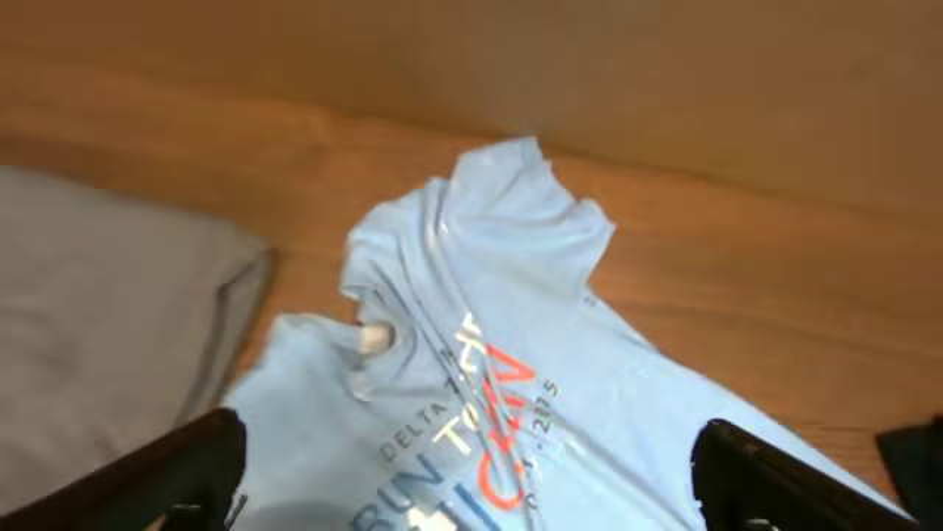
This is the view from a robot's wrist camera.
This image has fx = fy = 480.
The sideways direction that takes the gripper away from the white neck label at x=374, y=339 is right.
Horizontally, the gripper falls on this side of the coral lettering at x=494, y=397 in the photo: left
